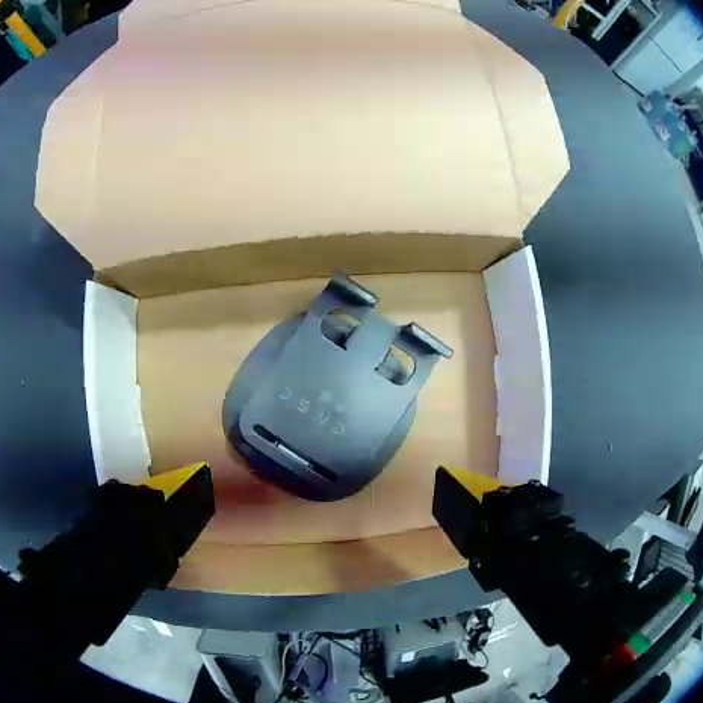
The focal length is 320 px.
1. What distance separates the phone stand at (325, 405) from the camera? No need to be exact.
13 cm
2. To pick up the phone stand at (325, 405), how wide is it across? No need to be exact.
8 cm
